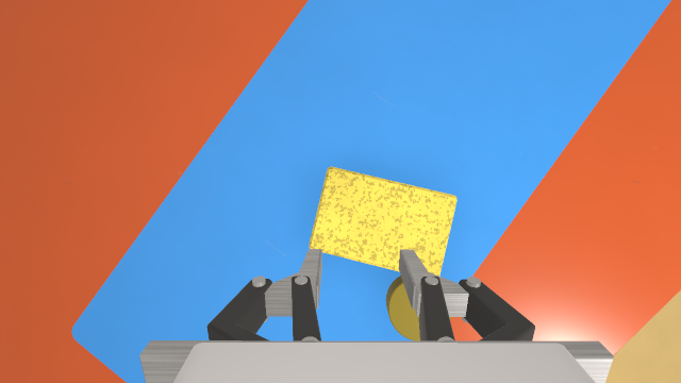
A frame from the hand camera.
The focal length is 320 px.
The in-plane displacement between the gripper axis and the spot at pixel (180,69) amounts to 152mm left and 89mm up.
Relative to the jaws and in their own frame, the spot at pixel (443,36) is 80mm right, 115mm up and 176mm forward.
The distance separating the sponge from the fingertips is 95mm.
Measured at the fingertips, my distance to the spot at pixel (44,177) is 319mm.
